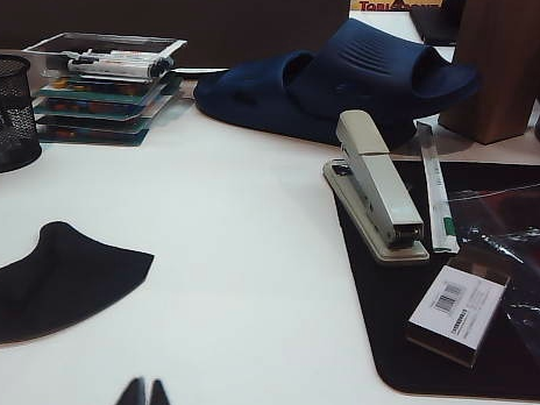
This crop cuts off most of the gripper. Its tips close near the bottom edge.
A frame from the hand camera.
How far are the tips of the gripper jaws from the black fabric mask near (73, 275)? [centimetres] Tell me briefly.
29.7 centimeters.
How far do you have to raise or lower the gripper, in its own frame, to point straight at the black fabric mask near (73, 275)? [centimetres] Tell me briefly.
Shift 17.1 centimeters down.
